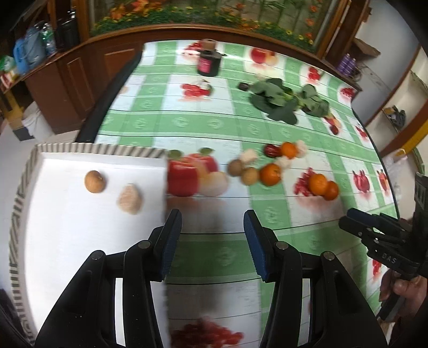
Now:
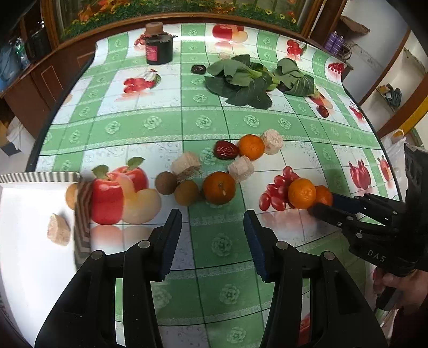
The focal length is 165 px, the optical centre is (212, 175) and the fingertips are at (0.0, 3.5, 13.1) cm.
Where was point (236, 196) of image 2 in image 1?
[279, 182]
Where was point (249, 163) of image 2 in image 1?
[287, 161]
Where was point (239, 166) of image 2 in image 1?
[282, 162]
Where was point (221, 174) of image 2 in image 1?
[274, 166]
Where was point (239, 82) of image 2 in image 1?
[277, 102]
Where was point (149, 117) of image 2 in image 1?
[212, 119]
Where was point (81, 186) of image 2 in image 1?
[165, 164]
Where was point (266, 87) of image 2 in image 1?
[294, 107]
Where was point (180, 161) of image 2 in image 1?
[247, 154]
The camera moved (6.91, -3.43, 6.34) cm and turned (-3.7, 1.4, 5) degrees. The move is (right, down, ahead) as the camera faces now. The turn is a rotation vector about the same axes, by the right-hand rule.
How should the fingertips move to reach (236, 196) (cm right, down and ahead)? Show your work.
Same point in image 1: (279, 182)
Lens distortion: too large to triangulate
Depth ≈ 17.3 cm
Right of the camera = (x − centre x) × depth / focal length = (236 − 212) × 17.3 / 165 = 2.5 cm
Down from the camera = (y − centre y) × depth / focal length = (196 − 175) × 17.3 / 165 = 2.2 cm
Offset = (right, down, depth) − fingertips = (2.5, 2.2, 17.3) − (0.0, 3.5, 13.1) = (2.5, -1.3, 4.2) cm
Is that point where the fingertips would close? no
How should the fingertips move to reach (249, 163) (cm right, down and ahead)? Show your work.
Same point in image 1: (287, 161)
Lens distortion: too large to triangulate
Depth ≈ 16.5 cm
Right of the camera = (x − centre x) × depth / focal length = (249 − 212) × 16.5 / 165 = 3.7 cm
Down from the camera = (y − centre y) × depth / focal length = (163 − 175) × 16.5 / 165 = -1.2 cm
Offset = (right, down, depth) − fingertips = (3.7, -1.2, 16.5) − (0.0, 3.5, 13.1) = (3.7, -4.7, 3.4) cm
Is that point where the fingertips would close? no
